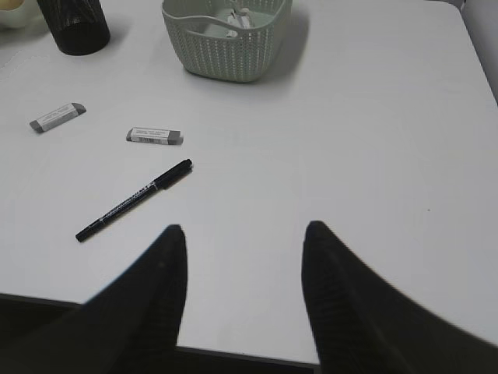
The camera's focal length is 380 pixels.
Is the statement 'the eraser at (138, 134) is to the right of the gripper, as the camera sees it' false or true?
false
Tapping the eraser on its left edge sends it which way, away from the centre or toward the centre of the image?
toward the centre
